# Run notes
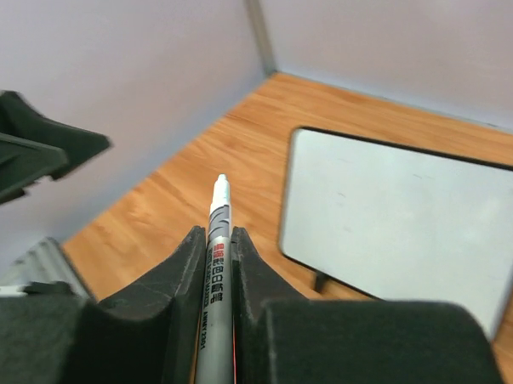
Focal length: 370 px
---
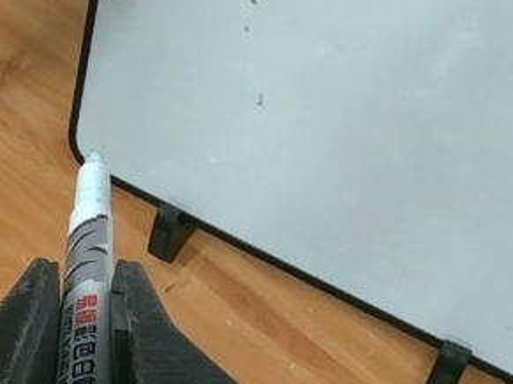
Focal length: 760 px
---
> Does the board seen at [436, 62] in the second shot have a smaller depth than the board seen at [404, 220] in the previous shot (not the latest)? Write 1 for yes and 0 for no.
1
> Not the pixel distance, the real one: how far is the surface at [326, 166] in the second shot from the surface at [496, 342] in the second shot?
11.2cm
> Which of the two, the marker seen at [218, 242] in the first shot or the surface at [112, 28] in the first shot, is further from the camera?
The surface at [112, 28] in the first shot
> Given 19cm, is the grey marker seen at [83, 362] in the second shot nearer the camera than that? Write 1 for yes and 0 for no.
1
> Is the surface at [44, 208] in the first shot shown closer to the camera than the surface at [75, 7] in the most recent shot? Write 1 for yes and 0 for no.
0
